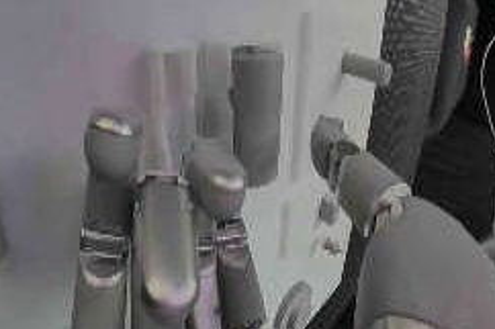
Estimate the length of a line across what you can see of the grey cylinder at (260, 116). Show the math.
True size: about 2.3 cm
Edge pixels: (234, 116), (279, 116)
Size in pixels = 279 - 234 = 45 px
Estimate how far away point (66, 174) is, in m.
0.100
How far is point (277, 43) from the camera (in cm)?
16.9
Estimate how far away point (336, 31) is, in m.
0.215
